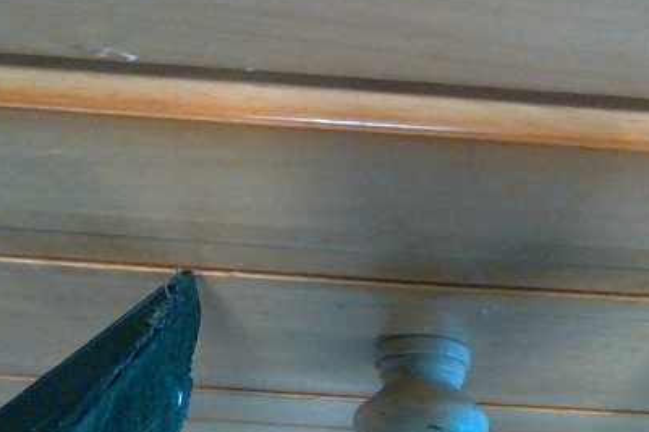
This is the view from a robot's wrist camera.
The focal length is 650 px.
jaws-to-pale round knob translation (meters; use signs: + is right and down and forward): [0.00, 0.03, 0.00]
